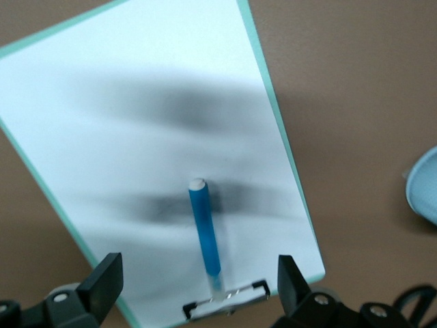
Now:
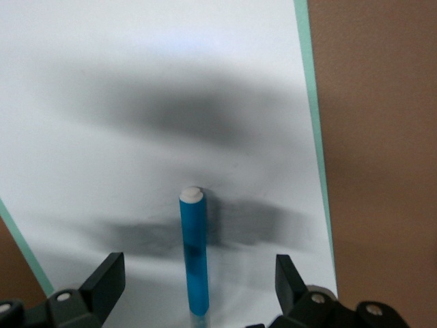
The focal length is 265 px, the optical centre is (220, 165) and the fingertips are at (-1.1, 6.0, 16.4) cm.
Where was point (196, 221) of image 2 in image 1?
[202, 204]
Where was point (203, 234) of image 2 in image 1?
[209, 212]
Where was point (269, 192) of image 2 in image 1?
[253, 175]
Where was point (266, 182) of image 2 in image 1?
[250, 168]
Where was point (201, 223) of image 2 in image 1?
[206, 203]
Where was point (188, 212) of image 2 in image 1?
[196, 197]
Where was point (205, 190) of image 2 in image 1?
[206, 180]
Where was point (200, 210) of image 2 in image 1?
[204, 195]
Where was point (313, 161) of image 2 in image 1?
[282, 149]
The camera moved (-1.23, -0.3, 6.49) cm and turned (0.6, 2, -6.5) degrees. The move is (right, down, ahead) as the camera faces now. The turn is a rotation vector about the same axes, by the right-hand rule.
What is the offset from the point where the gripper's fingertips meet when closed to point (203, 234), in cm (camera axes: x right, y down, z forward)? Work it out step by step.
Match in image 1: (209, 212)
Lens distortion: small
With the camera's turn undone = (209, 212) rotated by (-0.6, -2, 6.5) degrees = (194, 213)
Parallax in y = 213 − 234 = -21 px
Pixels from centre = 213 − 165 = 48 px
Depth = (focal length × move down − pixels from centre × move ahead) ÷ parallax = (265 × (-0.3) − 48 × 6.49) ÷ (-21) = (-79.5 − 311.52) ÷ (-21) = -391.02 ÷ (-21) = 18.6 cm
Right of the camera = (x − centre x) × depth ÷ focal length = (203 − 220) × 18.6 ÷ 265 = -1.2 cm
Down from the camera = (y − centre y) × depth ÷ focal length = (234 − 165) × 18.6 ÷ 265 = 4.8 cm
Offset = (right, down, depth) − fingertips = (-1.2, 4.8, 18.6) − (-1.1, 6.0, 16.4) = (-0.1, -1.2, 2.2) cm
Is that point where the fingertips would close? no
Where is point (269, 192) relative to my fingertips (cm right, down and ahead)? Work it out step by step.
Match in image 1: (253, 175)
Lens distortion: small
With the camera's turn undone = (253, 175) rotated by (-0.6, -2, 6.5) degrees = (242, 181)
Parallax in x = 242 − 269 = -27 px
Pixels from centre = 242 − 220 = 22 px
Depth = (focal length × move right − pixels from centre × move ahead) ÷ parallax = (265 × (-1.23) − 22 × 6.49) ÷ (-27) = (-325.95 − 142.78) ÷ (-27) = -468.73 ÷ (-27) = 17.4 cm
Right of the camera = (x − centre x) × depth ÷ focal length = (269 − 220) × 17.4 ÷ 265 = 3.2 cm
Down from the camera = (y − centre y) × depth ÷ focal length = (192 − 165) × 17.4 ÷ 265 = 1.8 cm
Offset = (right, down, depth) − fingertips = (3.2, 1.8, 17.4) − (-1.1, 6.0, 16.4) = (4.3, -4.2, 1.0) cm
Is that point where the fingertips would close? no
